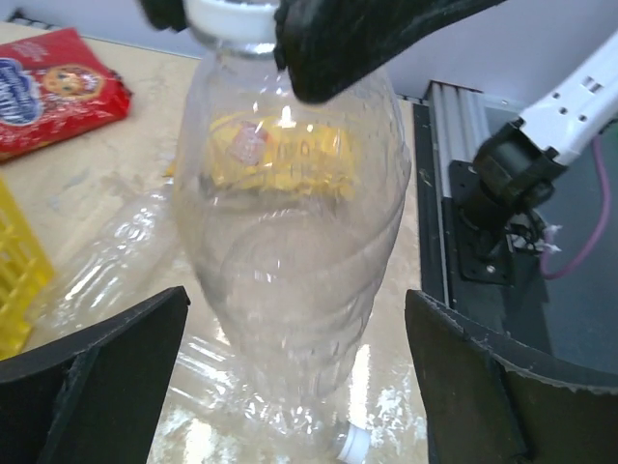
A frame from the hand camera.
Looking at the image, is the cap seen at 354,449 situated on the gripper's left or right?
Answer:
right
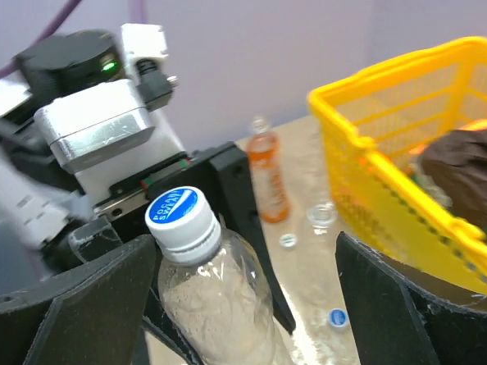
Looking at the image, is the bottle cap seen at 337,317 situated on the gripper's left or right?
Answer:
right
